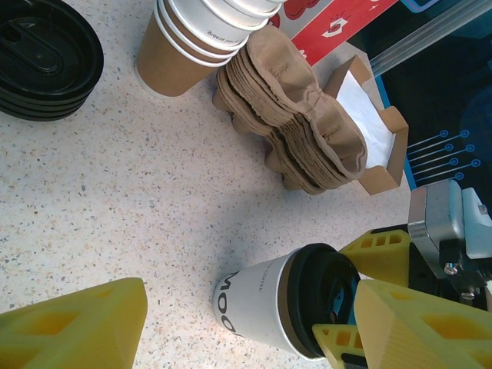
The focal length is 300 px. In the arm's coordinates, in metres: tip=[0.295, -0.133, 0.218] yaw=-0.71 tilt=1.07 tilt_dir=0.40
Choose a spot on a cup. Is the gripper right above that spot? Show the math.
Cup: pixel (270, 303)
Spot straight below the gripper: (89, 308)
Offset right in the image: about 0.107 m
Offset up in the image: about 0.005 m
Image right, in the arm's axes = (cos(yaw), sin(yaw)) = (cos(-0.71), sin(-0.71)) = (0.758, -0.652)
Image up, in the arm's axes = (-sin(yaw), cos(yaw)) = (0.652, 0.758)
Move = offset right * image right + offset up * image up = 0.107 * (0.758, -0.652) + 0.005 * (0.652, 0.758) = (0.084, -0.066) m
New position = tip + move = (0.295, -0.133) + (0.084, -0.066) = (0.379, -0.199) m
Length of the move = sqrt(0.084^2 + (-0.066)^2) = 0.107 m
Lined up (within 0.02 m)? 0.107 >= 0.02, so no
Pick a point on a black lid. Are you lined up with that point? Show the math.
Black lid: pixel (324, 277)
Spot straight below the gripper: (89, 308)
Offset right in the image: about 0.132 m
Offset up in the image: about 0.024 m
Image right, in the arm's axes = (cos(yaw), sin(yaw)) = (cos(-0.71), sin(-0.71)) = (0.758, -0.652)
Image up, in the arm's axes = (-sin(yaw), cos(yaw)) = (0.652, 0.758)
Move = offset right * image right + offset up * image up = 0.132 * (0.758, -0.652) + 0.024 * (0.652, 0.758) = (0.116, -0.068) m
New position = tip + move = (0.295, -0.133) + (0.116, -0.068) = (0.411, -0.201) m
Length of the move = sqrt(0.116^2 + (-0.068)^2) = 0.134 m
Lined up (within 0.02 m)? 0.134 >= 0.02, so no
